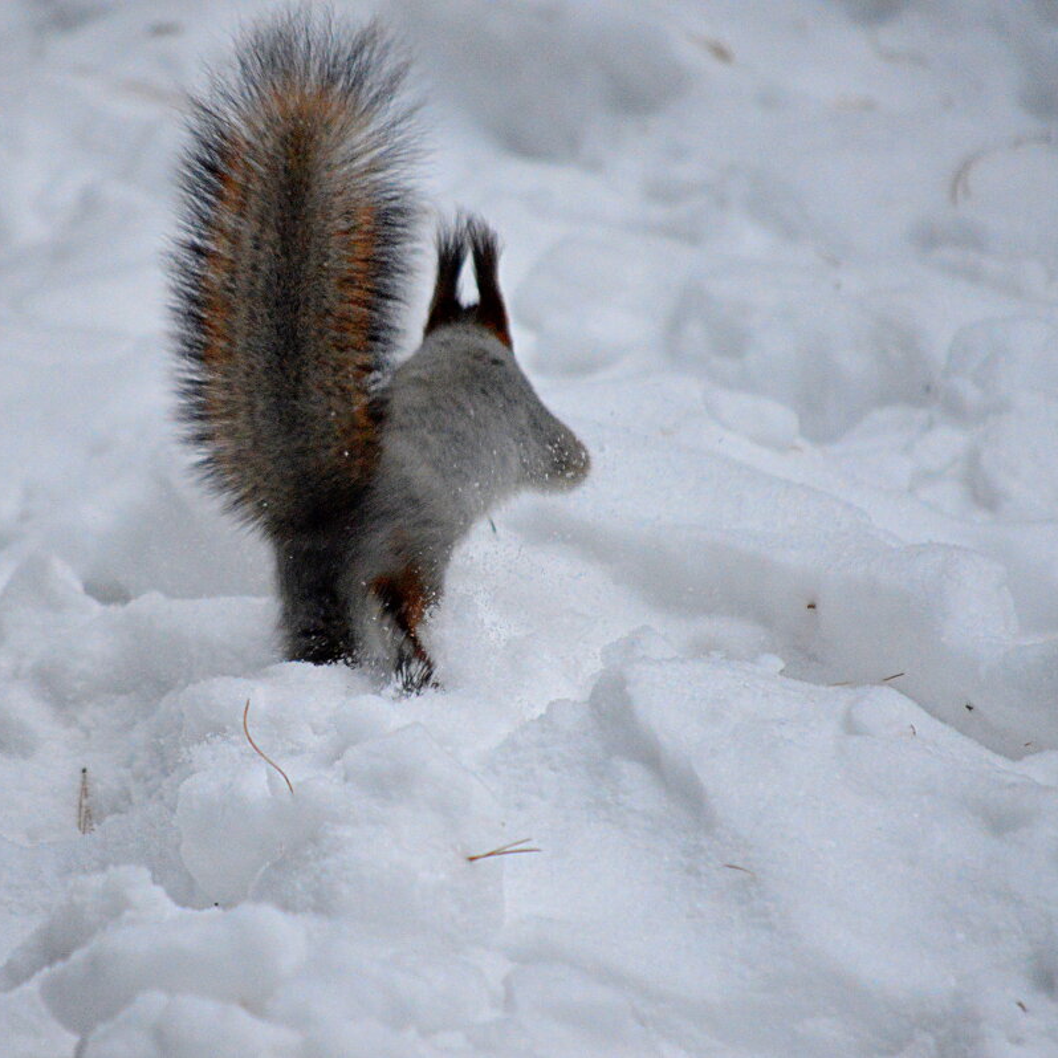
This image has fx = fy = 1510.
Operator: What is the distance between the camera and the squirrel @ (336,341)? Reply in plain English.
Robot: Along the camera's viewing axis, the squirrel @ (336,341) is 50.5 centimetres out.
